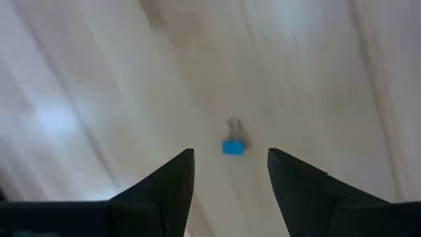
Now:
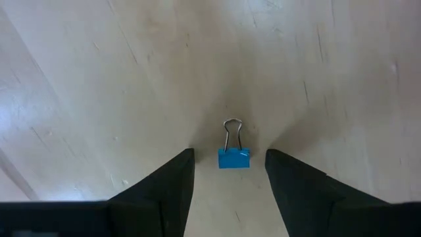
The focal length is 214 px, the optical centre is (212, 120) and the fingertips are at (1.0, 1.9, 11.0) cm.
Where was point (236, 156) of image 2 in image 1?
[235, 143]
